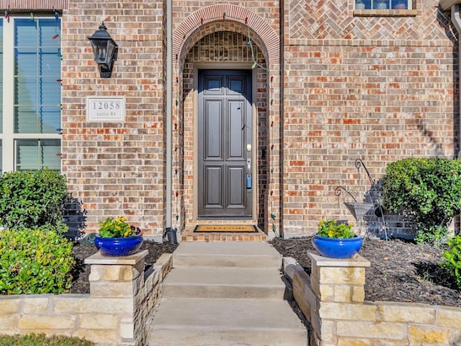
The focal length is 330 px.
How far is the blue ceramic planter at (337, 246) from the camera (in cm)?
250.2
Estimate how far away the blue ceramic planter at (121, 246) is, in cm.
255.5
